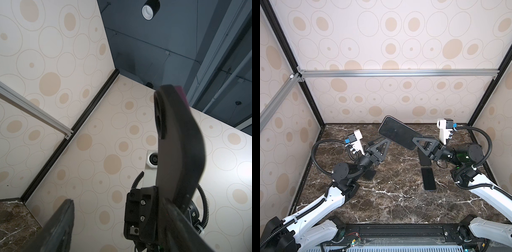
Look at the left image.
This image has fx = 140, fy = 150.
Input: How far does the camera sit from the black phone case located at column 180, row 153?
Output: Approximately 3.2 in.
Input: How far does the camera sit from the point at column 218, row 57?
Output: Approximately 90.9 in.
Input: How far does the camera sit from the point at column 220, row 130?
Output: Approximately 30.3 in.
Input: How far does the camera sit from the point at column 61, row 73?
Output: Approximately 24.7 in.
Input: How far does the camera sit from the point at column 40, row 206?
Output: Approximately 30.0 in.
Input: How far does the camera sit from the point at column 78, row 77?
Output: Approximately 28.7 in.
